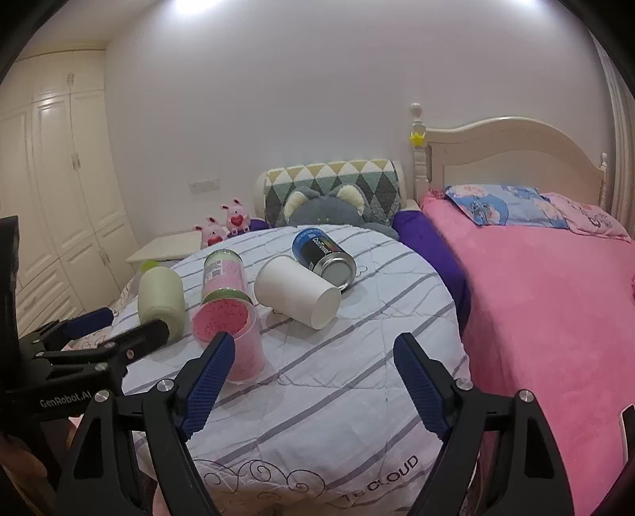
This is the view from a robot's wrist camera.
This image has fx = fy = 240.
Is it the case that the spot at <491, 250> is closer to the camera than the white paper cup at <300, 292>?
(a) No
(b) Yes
a
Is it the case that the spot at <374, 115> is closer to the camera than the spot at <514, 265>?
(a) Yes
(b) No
b
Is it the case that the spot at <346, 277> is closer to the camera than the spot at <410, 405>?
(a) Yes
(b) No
b
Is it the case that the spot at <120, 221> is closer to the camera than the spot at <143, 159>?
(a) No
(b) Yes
a
